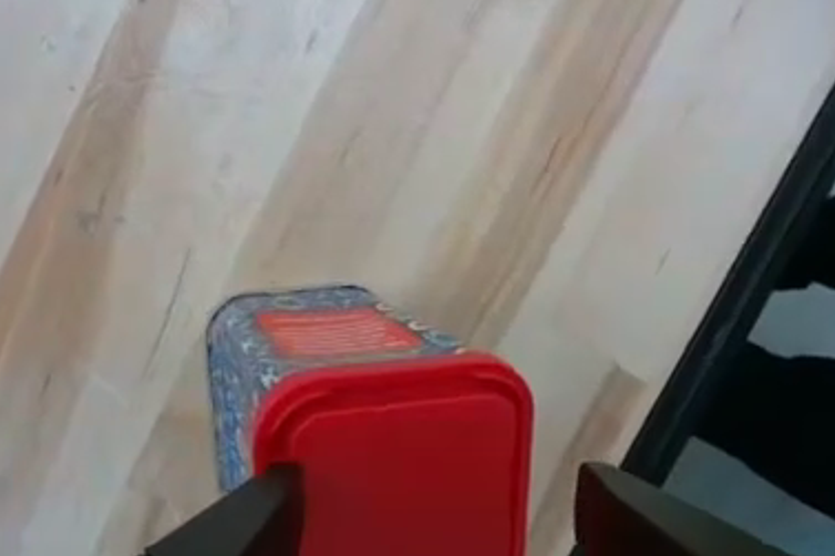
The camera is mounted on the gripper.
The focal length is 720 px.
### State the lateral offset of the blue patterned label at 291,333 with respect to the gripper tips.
Left by 2.7 cm.

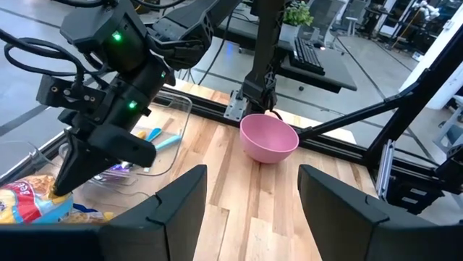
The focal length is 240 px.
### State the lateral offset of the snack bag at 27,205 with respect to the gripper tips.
Left by 25.4 cm.

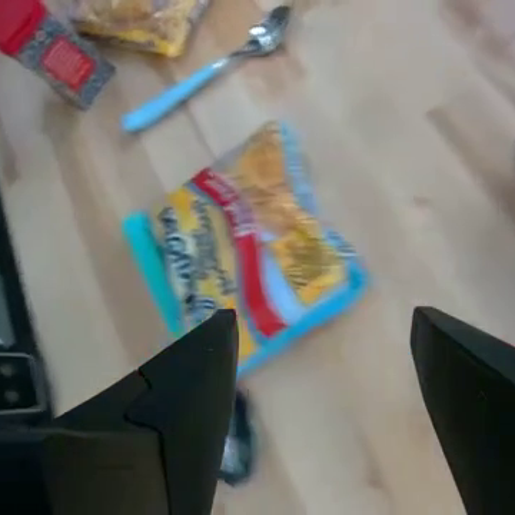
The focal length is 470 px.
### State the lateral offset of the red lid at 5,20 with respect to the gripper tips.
Left by 21.6 cm.

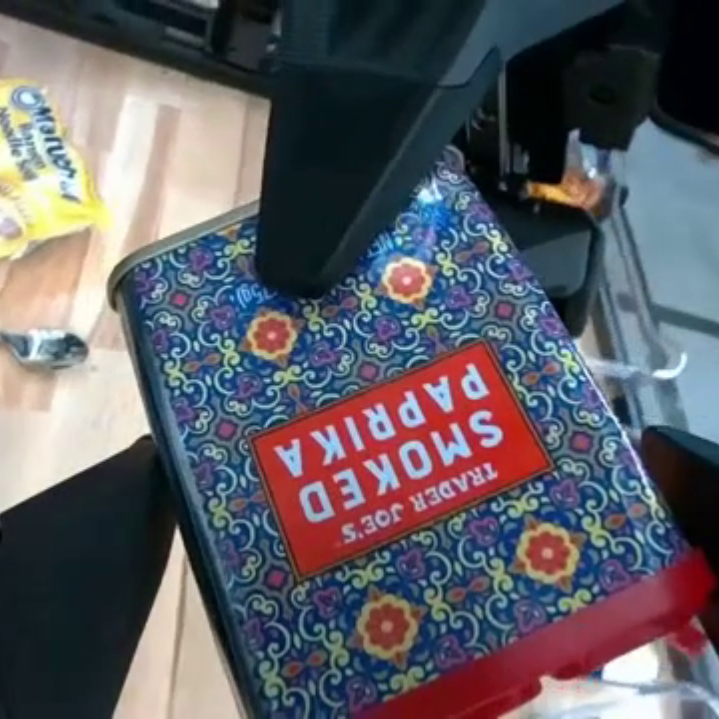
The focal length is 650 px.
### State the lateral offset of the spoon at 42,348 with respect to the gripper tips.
Left by 20.5 cm.

